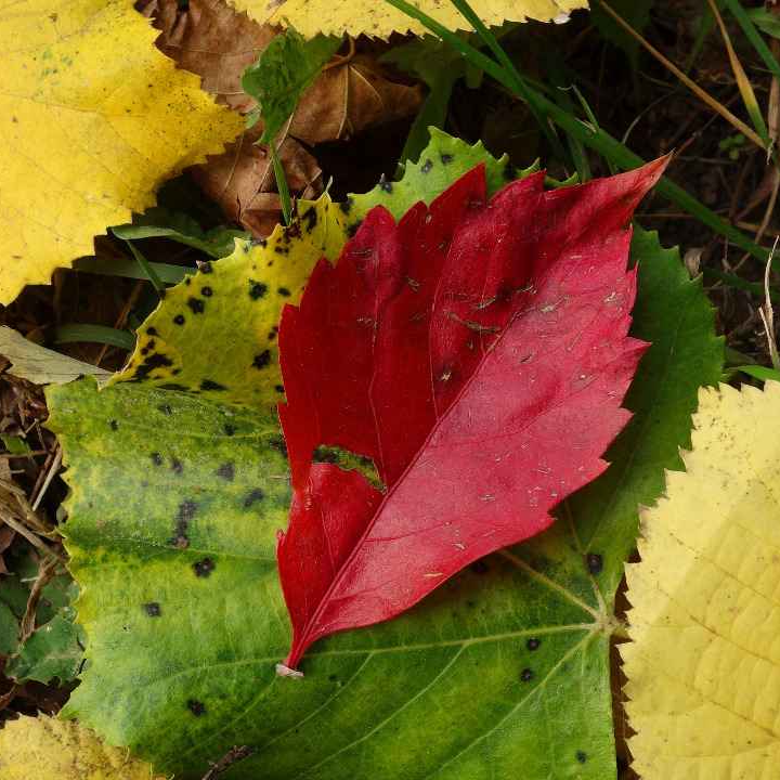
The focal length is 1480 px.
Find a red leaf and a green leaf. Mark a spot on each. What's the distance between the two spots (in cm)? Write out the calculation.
Red leaf: pixel (452, 389), depth ≈ 22.2 cm
Green leaf: pixel (386, 677), depth ≈ 22.7 cm
Difference in the image plane ≈ 4.5 cm
Depth difference = 22.7 − 22.2 = 0.5 cm
Distance = √(difference in the image plane² + depth difference²) = √(4.5² + 0.5²) = 4.5 cm
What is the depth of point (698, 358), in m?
0.23
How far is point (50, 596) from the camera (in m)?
0.26
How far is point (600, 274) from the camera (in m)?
0.22
